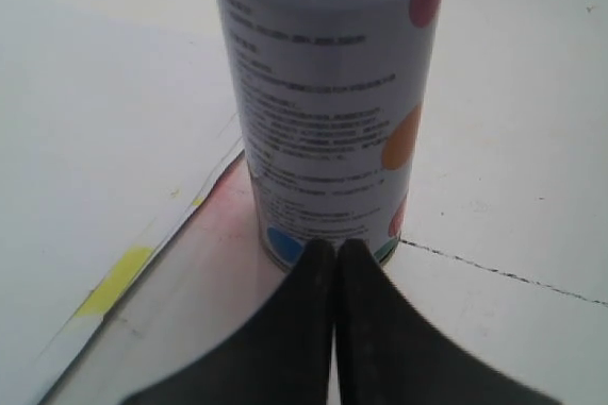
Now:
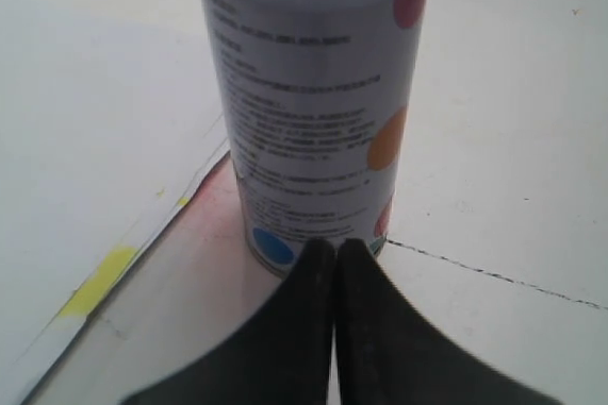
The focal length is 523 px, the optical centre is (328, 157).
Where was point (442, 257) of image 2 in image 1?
[456, 257]
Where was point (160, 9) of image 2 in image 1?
[173, 10]
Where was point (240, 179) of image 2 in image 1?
[254, 179]
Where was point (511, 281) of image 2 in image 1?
[527, 281]
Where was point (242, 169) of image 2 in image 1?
[256, 169]
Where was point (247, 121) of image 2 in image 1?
[262, 121]
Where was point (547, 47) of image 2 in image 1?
[561, 45]
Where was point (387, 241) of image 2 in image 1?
[400, 241]
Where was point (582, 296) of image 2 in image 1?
[599, 296]
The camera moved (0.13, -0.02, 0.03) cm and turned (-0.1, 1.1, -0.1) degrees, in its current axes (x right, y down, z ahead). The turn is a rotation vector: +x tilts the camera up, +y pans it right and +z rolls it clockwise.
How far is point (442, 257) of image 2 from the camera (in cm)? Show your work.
Same point in image 1: (456, 257)
Lens distortion: small
With the camera's turn undone = (456, 257) rotated by (0.1, -1.1, 0.1) degrees = (445, 256)
Shift in x = 445 - 442 = 3 px, too small to triangulate
Depth: about 21.8 cm
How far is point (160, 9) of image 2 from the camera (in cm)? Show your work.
Same point in image 1: (173, 10)
Lens distortion: small
With the camera's turn undone = (173, 10) rotated by (0.1, -1.1, 0.1) degrees = (162, 8)
Shift in x = 162 - 160 = 2 px, too small to triangulate
Depth: about 33.7 cm
